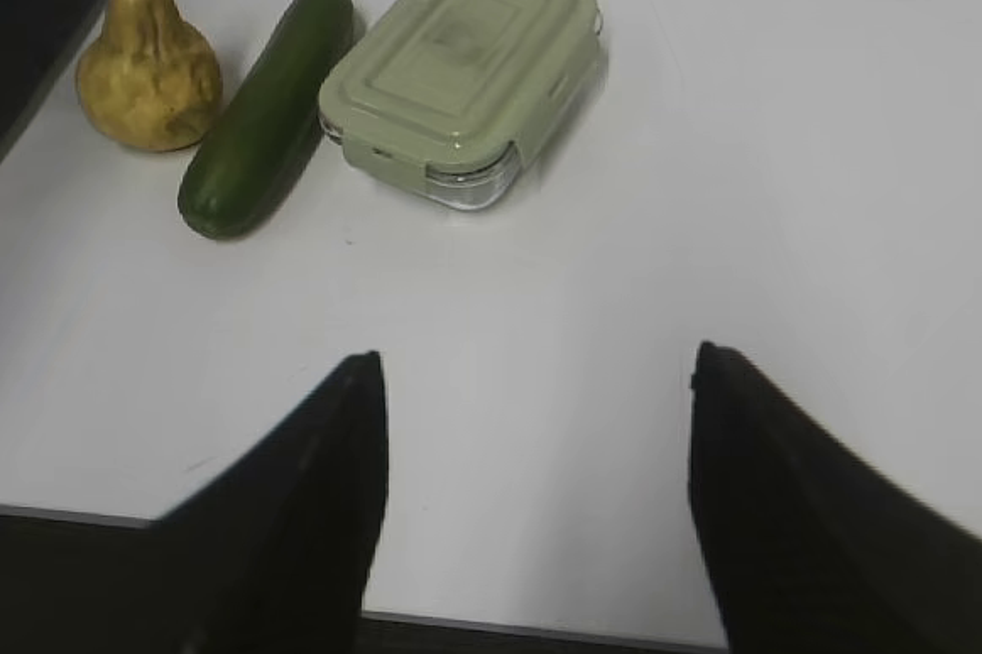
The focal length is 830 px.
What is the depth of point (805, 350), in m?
0.375
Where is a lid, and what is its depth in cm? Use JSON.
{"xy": [433, 90], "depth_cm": 39.0}
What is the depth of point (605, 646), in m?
0.310
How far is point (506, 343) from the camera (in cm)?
38.2
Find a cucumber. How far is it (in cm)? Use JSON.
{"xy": [261, 144], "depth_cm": 41.1}
